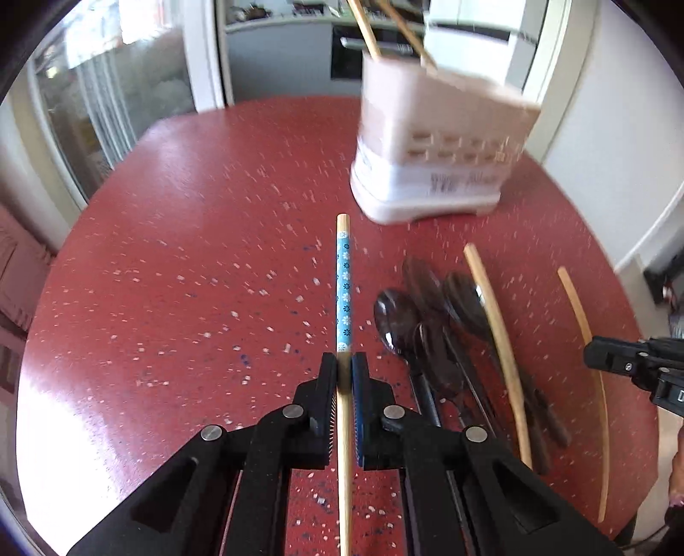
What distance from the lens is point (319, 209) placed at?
0.218m

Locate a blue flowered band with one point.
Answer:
(343,291)

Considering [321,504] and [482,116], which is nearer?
[321,504]

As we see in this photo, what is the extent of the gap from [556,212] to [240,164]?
1.333ft

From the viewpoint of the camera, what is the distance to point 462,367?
0.150m

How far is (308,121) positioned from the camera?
327 millimetres

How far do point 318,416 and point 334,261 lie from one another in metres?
0.128

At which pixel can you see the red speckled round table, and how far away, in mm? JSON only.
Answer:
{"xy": [192, 256], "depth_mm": 185}

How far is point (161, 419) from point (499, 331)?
226 mm

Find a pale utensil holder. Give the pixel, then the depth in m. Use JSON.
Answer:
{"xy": [432, 145], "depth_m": 0.158}

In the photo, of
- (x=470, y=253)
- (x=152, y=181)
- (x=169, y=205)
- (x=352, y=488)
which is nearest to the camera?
(x=352, y=488)

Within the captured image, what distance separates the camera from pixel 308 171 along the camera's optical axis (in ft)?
0.821

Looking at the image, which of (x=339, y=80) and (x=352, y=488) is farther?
(x=339, y=80)

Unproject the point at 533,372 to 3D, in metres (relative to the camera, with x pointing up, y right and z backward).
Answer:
(-0.058, 0.137, -0.150)

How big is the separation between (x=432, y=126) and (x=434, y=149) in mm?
20

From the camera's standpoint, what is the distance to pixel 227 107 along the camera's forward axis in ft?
1.247

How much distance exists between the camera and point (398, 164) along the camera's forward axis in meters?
0.172

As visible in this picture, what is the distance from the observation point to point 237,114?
352mm

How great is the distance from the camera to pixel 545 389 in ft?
0.467

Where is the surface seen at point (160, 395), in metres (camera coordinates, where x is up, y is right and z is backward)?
(-0.066, -0.118, -0.128)
